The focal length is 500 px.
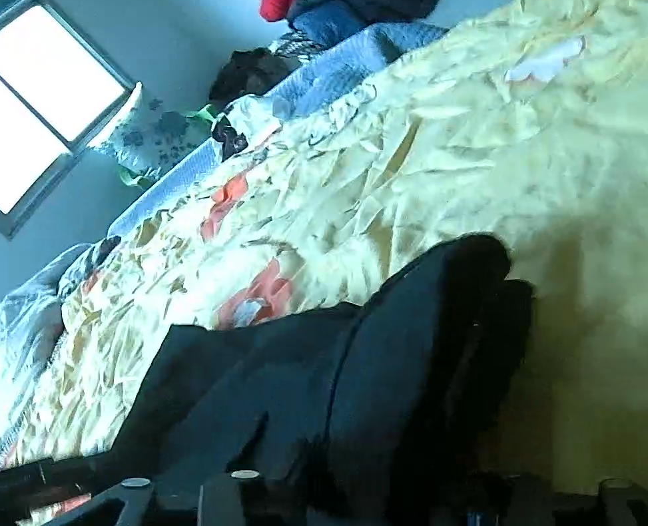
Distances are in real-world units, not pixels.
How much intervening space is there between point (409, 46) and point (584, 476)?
35.93 inches

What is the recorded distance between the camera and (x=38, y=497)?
0.721 feet

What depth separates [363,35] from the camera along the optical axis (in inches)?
35.70

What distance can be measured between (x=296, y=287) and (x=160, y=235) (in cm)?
56.9

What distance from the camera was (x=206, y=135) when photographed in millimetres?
2420

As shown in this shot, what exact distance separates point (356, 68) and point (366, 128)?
52.2cm

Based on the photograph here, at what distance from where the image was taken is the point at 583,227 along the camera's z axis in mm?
182

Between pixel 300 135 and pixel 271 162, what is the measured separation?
2.28 inches

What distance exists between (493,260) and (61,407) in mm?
694

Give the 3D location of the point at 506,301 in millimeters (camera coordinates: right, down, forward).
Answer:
(57, 11, 149)

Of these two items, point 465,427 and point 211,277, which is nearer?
point 465,427

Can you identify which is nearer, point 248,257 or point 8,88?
point 248,257

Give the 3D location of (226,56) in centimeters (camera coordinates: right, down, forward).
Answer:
(-62.9, -131.0, 293.3)

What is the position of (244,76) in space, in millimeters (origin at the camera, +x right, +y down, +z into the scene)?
(-469, -1082, 2720)

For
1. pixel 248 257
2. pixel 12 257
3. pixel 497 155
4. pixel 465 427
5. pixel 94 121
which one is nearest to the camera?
pixel 465 427

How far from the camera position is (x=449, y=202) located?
267 mm

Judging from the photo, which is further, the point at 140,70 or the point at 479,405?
the point at 140,70

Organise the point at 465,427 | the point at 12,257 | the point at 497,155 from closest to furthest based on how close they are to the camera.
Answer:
1. the point at 465,427
2. the point at 497,155
3. the point at 12,257

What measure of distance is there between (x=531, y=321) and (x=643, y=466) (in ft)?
0.203

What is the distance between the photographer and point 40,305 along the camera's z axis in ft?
4.116

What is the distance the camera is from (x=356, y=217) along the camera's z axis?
1.100 feet

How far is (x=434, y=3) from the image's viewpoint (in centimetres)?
161.4

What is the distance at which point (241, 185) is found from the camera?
65.1 cm
